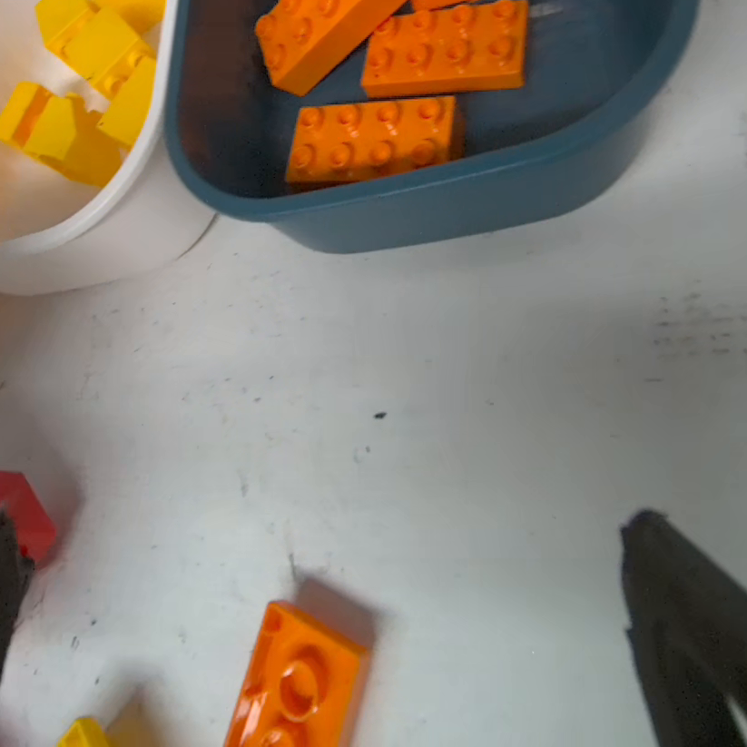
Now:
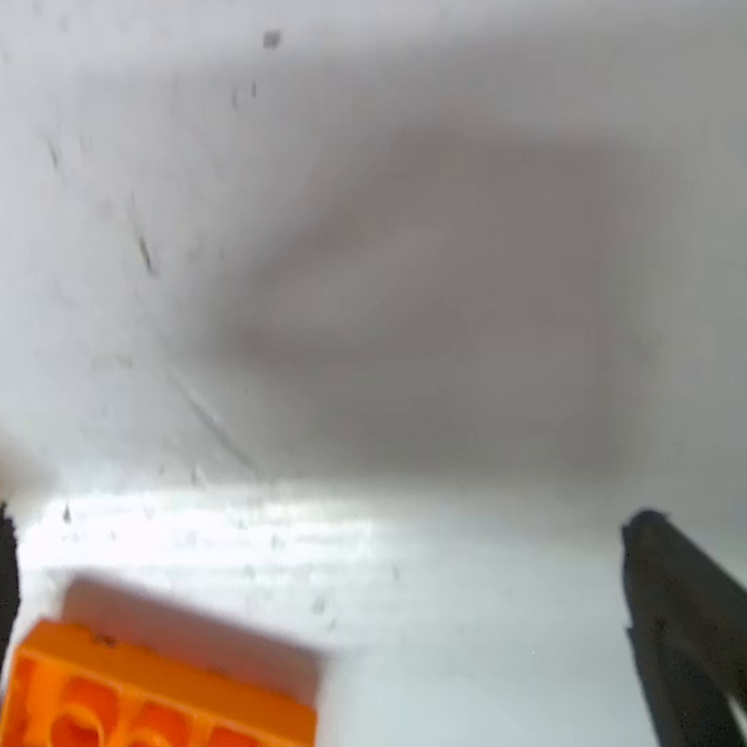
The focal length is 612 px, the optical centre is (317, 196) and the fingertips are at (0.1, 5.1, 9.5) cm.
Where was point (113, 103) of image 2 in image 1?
[282, 454]
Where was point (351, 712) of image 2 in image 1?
out of view
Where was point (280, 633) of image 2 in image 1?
out of view
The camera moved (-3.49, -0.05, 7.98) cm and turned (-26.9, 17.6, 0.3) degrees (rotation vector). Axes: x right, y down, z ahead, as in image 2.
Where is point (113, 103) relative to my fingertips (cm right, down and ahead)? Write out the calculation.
In image 1: (282, 454)
Lens distortion: small, but non-square pixels can throw off triangulation
Depth by eye ~ 13.7 cm
Right of the camera = (x - centre x) * depth / focal length = (113 - 317) * 13.7 / 612 = -4.6 cm
Down from the camera = (y - centre y) * depth / focal length = (103 - 196) * 13.7 / 612 = -2.1 cm
Offset = (right, down, depth) - fingertips = (-4.6, -2.1, 13.7) - (0.1, 5.1, 9.5) = (-4.7, -7.2, 4.2) cm
Between the fingers? no
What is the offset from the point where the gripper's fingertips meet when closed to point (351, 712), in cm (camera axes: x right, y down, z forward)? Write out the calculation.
In image 1: out of view, so can't triangulate
Depth by eye ~ 13.2 cm
Right of the camera ~ 0.7 cm
Down from the camera ~ 10.4 cm
Offset = (right, down, depth) - fingertips = (0.7, 10.4, 13.2) - (0.1, 5.1, 9.5) = (0.6, 5.3, 3.7) cm
Between the fingers? no
